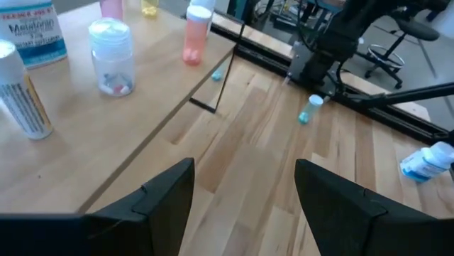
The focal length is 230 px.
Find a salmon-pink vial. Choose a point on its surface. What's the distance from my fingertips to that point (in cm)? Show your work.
Where the fingertips would meet: pixel (249, 170), depth ~ 11.0 cm
Salmon-pink vial: pixel (197, 13), depth ~ 24.0 cm
Forward = object depth - fingertip depth = 24.0 - 11.0 = 13.0 cm
Right of the fingertips ~ -4.3 cm
Down from the fingertips ~ -14.1 cm
Straight-line distance = sqrt(forward**2 + right**2 + down**2) = sqrt(13.0**2 + (-4.3)**2 + (-14.1)**2) = 19.7 cm
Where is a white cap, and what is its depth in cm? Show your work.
Location: (11, 63)
Opposite edges: (12, 43), (12, 80)
Size in pixels = 80 - 43 = 37 px
Actual size ~ 2.1 cm
Distance = focal length * actual size / size in pixels = 230 * 2.1 / 37 = 13.1 cm
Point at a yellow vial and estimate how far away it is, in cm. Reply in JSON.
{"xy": [152, 11], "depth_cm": 32.9}
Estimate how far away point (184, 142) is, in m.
0.386
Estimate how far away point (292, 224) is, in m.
0.339
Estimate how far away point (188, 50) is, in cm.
27.1
